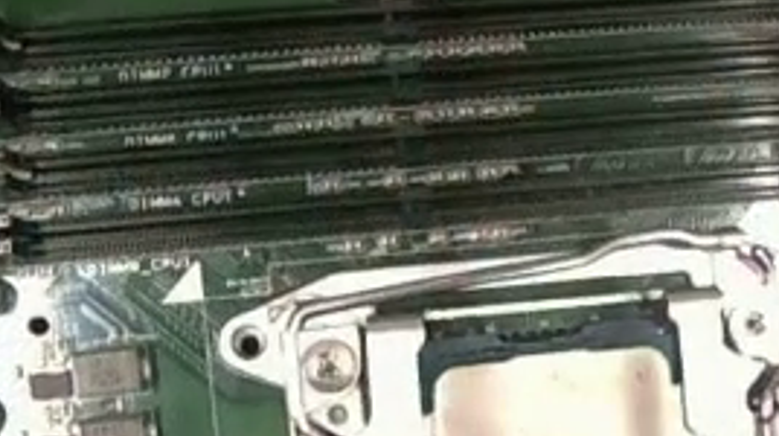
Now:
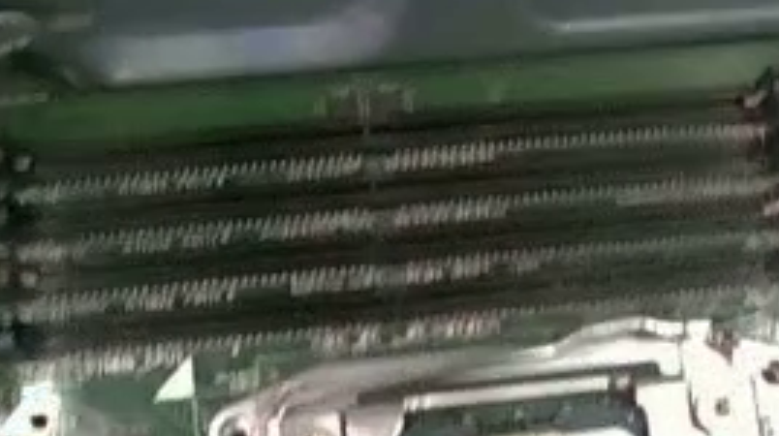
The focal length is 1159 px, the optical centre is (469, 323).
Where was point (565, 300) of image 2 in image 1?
[596, 206]
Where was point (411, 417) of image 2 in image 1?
[433, 328]
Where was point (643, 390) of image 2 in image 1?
[675, 305]
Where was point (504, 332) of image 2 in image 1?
[531, 239]
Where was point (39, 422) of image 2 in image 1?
[39, 326]
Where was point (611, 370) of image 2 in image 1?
[643, 282]
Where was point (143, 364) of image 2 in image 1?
[149, 267]
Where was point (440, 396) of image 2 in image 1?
[463, 307]
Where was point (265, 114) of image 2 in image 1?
out of view
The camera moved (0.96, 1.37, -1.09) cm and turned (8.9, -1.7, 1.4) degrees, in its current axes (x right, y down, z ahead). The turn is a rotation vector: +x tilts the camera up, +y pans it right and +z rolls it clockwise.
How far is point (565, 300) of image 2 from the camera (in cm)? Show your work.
In image 1: (596, 206)
Lens distortion: small
Corrected for the turn = (596, 206) rotated by (-8.9, 1.7, -1.4) degrees = (630, 383)
Shift in y = 383 - 300 = 83 px
Pixels from centre = 383 - 323 = 60 px
Depth = (focal length * move down - pixels from centre * move ahead) / shift = (1159 * 1.37 - 60 * (-1.09)) / 83 = (1587.83 - (-65.4)) / 83 = 1653.23 / 83 = 19.9 cm
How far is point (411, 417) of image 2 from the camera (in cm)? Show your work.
In image 1: (433, 328)
Lens distortion: small
Corrected for the turn = (433, 328) rotated by (-8.9, 1.7, -1.4) degrees = (470, 510)
Shift in y = 510 - 417 = 93 px
Pixels from centre = 510 - 323 = 187 px
Depth = (focal length * move down - pixels from centre * move ahead) / shift = (1159 * 1.37 - 187 * (-1.09)) / 93 = (1587.83 - (-203.83)) / 93 = 1791.66 / 93 = 19.3 cm
